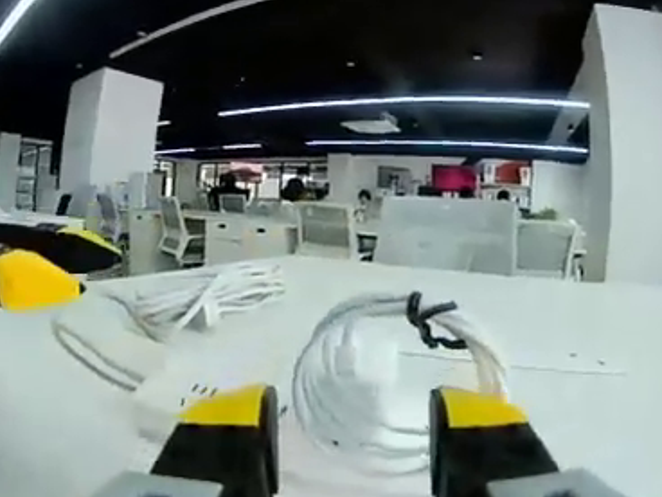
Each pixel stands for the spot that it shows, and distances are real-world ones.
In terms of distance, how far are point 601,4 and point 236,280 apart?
3.194 metres

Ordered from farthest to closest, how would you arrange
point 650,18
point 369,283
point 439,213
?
1. point 650,18
2. point 439,213
3. point 369,283

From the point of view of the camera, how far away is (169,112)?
508.1cm

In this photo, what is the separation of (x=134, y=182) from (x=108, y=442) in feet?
13.812

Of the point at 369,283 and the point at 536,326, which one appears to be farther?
the point at 369,283

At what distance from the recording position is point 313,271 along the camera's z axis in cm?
88.1

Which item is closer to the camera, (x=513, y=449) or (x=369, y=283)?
(x=513, y=449)

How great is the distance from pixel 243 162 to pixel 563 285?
15.390ft

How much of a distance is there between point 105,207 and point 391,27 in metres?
3.597

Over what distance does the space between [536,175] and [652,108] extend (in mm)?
2643

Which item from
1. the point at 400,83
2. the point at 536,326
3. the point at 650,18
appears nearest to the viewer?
the point at 536,326

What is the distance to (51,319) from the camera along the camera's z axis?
0.357 m

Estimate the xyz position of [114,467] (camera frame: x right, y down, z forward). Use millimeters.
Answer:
(-119, 120, 157)

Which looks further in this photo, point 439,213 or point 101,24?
point 101,24

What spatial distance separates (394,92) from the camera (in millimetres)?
4284

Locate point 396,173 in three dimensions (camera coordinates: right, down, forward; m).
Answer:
(0.824, -0.941, 4.685)

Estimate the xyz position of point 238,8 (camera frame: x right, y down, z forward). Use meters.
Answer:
(-0.895, -2.199, 2.936)

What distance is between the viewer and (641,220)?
6.207ft

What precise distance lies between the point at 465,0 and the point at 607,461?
330.5cm

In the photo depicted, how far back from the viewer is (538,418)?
0.228 meters

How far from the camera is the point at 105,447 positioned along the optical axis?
17.1 cm

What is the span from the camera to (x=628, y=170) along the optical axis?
1.918 metres

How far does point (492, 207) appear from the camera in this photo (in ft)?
3.640
